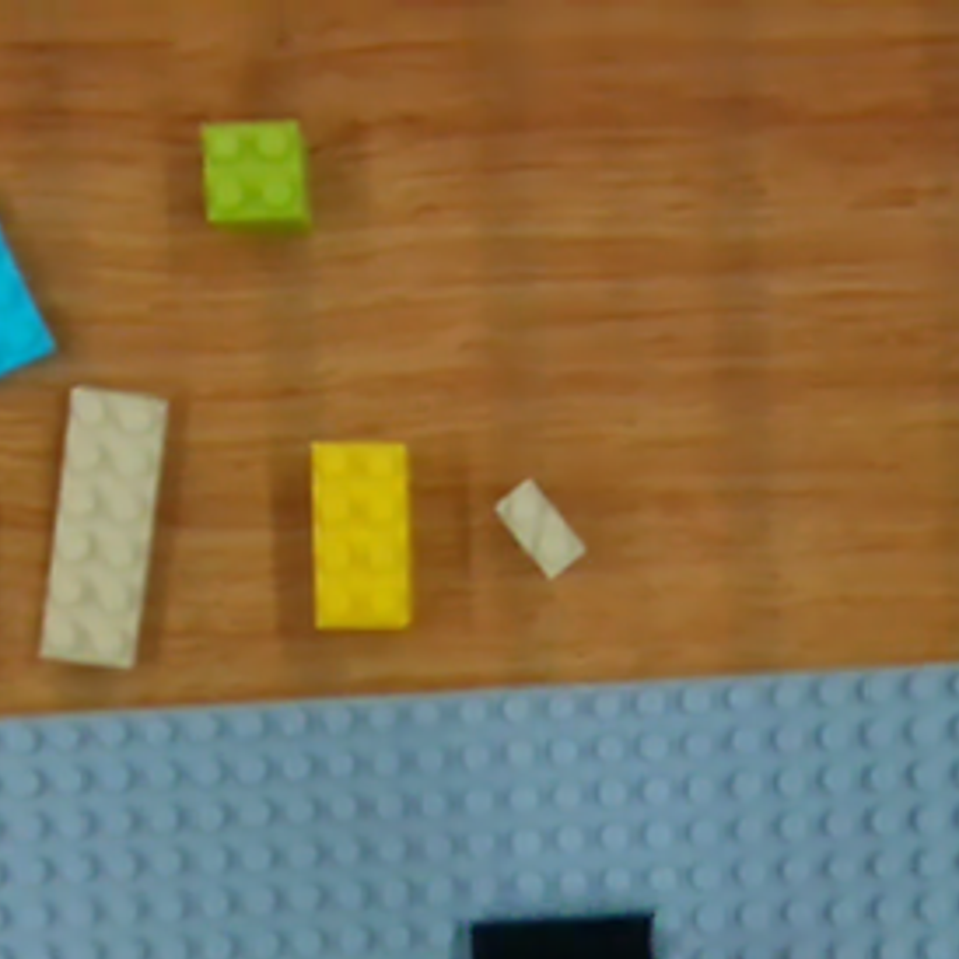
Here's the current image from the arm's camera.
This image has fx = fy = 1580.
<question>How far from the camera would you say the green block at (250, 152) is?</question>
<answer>approximately 26.7cm</answer>
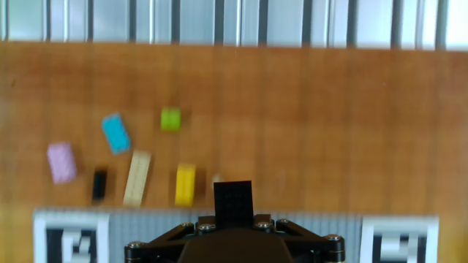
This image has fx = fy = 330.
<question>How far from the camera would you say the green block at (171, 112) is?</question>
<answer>approximately 30.0cm</answer>
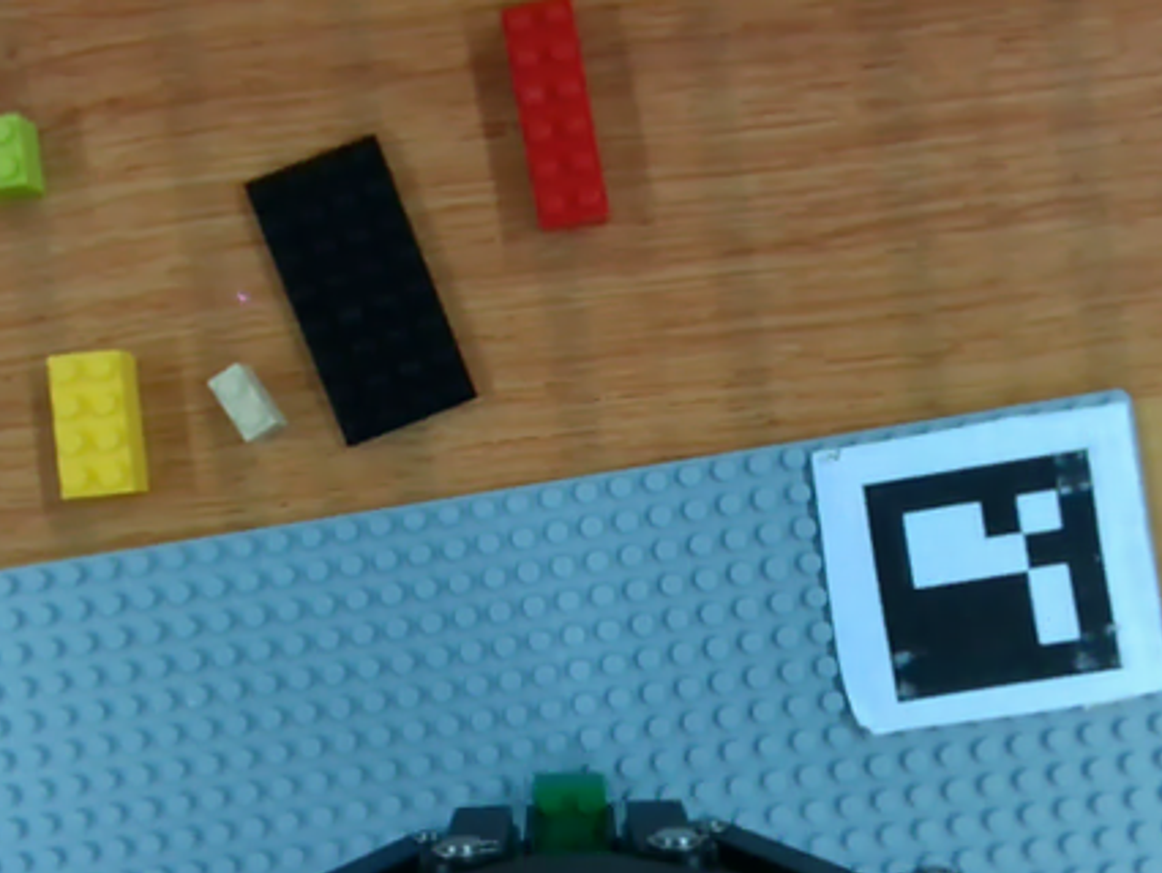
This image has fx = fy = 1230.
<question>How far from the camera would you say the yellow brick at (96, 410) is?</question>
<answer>approximately 27.4cm</answer>
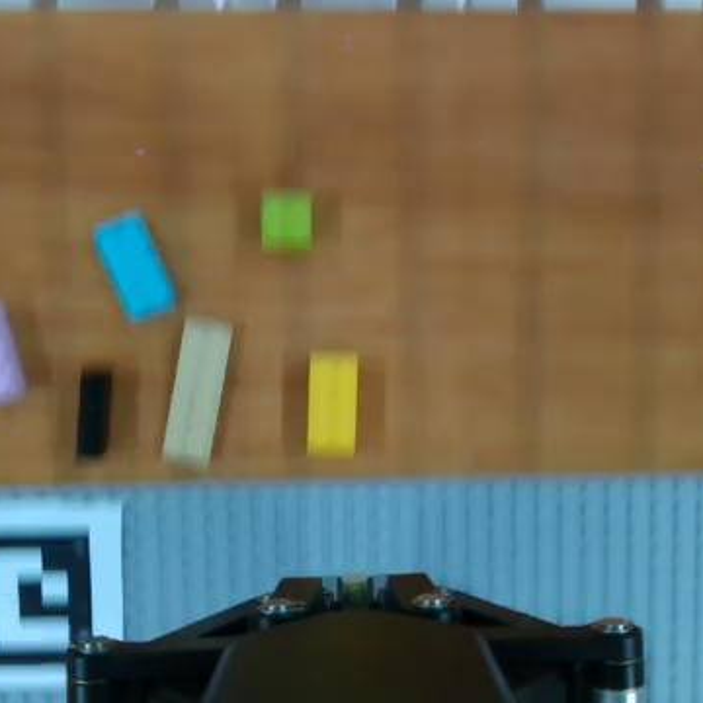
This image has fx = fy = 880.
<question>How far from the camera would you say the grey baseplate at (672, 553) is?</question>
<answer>approximately 30.0cm</answer>
